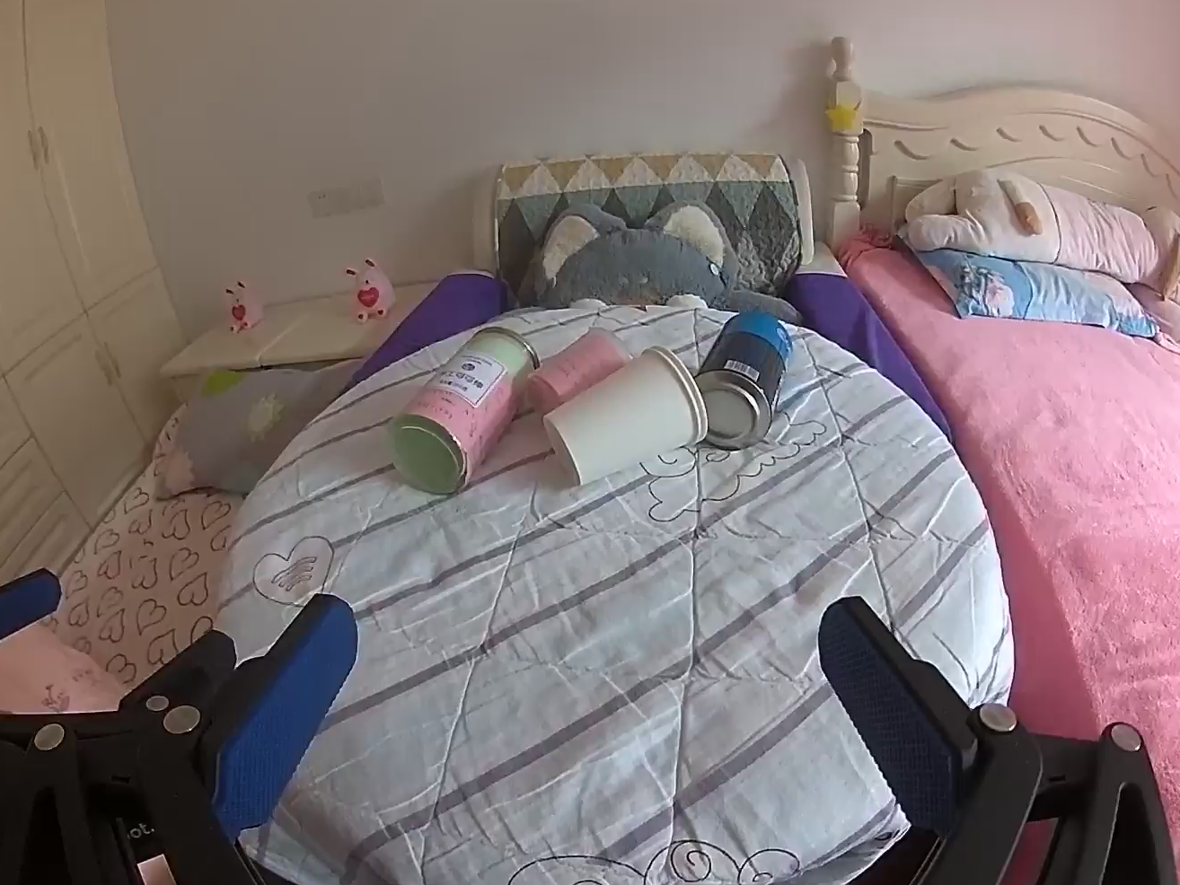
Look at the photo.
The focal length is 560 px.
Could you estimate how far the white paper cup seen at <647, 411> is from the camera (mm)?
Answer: 355 millimeters
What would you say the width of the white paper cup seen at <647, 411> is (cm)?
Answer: 6 centimeters
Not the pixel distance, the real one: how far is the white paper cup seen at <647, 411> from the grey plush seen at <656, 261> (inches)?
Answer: 29 inches
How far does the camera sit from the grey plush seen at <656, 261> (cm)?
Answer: 101 centimeters
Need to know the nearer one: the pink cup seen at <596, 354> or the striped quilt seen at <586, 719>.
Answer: the striped quilt
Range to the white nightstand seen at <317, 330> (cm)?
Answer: 135 centimeters
